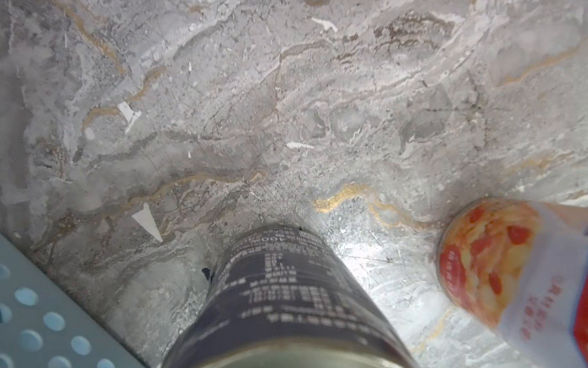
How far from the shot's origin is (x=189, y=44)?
142 millimetres

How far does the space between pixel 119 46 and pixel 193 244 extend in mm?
90

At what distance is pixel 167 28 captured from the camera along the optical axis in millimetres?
141

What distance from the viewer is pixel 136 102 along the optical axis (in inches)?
5.60

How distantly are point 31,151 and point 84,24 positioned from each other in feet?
0.190

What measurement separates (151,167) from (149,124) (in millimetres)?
19

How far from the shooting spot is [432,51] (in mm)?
153

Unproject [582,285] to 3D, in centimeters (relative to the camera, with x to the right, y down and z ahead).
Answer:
(9.2, 3.0, 9.6)

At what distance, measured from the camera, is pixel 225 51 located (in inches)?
5.68

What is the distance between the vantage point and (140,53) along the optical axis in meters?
0.141

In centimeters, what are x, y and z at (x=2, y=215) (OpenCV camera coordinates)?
(-13.5, 1.4, 14.1)

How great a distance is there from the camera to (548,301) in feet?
0.343

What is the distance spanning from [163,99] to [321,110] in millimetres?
74

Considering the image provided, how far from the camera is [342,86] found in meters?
0.151

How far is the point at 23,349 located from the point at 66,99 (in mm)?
97

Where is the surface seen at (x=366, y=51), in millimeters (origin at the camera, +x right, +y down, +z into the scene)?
(34, -58, 151)

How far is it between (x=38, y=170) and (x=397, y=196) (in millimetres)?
171

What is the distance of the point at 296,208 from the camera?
155 mm
